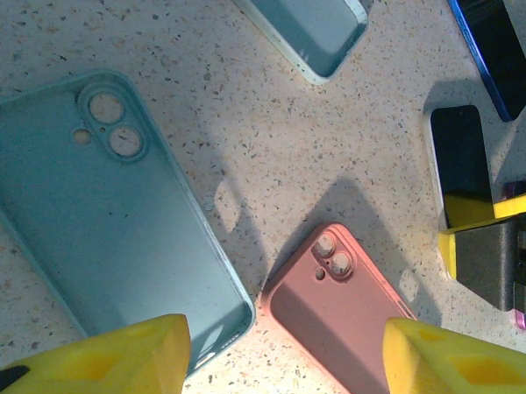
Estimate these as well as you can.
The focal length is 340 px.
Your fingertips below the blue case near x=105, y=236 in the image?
Yes.

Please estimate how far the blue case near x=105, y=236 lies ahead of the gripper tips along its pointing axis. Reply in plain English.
6.7 centimeters ahead.

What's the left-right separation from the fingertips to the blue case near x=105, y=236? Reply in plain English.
For the blue case near x=105, y=236: 8.5 centimeters to the left.

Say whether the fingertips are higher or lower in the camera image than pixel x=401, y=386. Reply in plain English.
In the camera image, the fingertips appear higher than pixel x=401, y=386.

